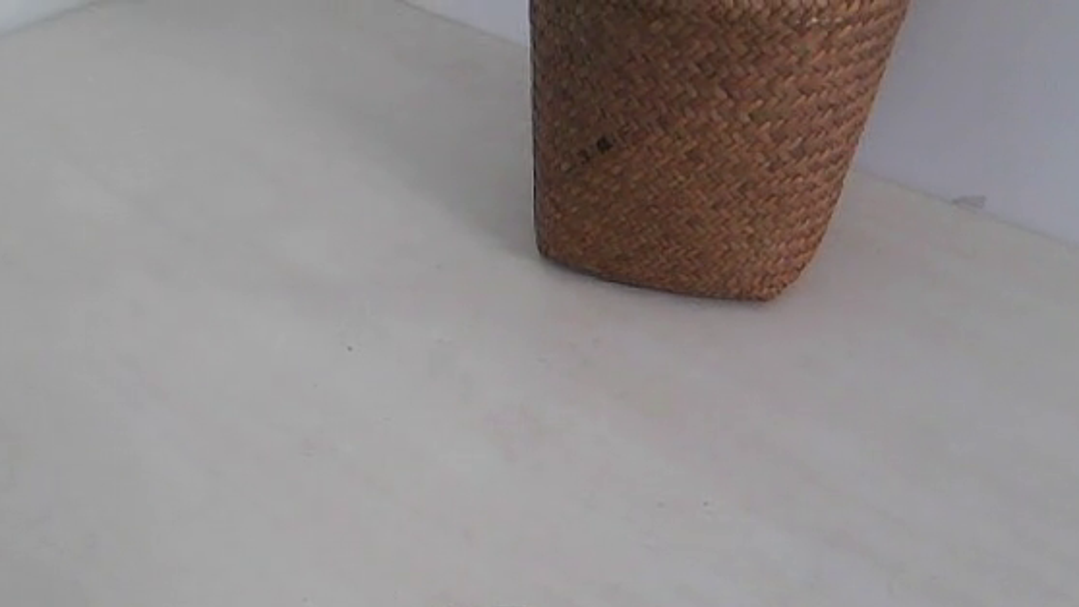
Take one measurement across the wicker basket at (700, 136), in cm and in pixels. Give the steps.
Real span ~ 17.6 cm
Edge pixels: (534, 150), (855, 150)
Apparent span = 855 - 534 = 321 px
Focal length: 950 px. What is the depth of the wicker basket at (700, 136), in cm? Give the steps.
Distance = focal length * real span / apparent span = 950 * 17.6 / 321 = 52.1 cm
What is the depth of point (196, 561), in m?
0.44
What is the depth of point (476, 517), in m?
0.46
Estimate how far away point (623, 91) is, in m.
0.48
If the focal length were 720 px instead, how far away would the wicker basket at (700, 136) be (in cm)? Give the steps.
Distance = focal length * real span / apparent span = 720 * 17.6 / 321 = 39.5 cm
